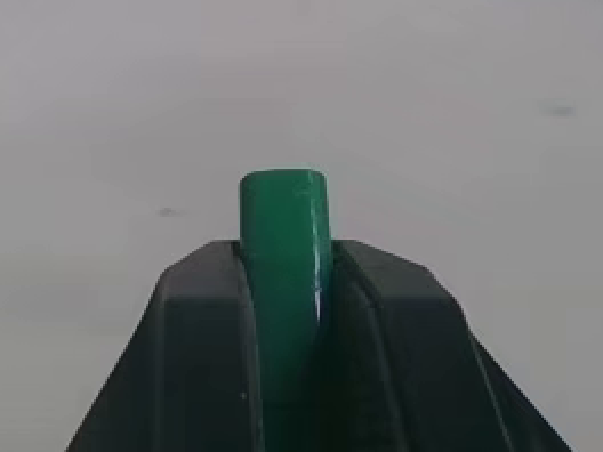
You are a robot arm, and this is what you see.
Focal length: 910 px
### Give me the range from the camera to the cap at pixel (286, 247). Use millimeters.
91 mm

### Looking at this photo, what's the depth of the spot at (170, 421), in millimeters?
66 mm

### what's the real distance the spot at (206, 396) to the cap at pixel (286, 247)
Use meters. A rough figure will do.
0.03 m

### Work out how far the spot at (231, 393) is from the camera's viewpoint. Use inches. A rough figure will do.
3 in

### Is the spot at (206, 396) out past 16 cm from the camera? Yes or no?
no

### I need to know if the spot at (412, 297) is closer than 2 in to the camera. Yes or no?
no

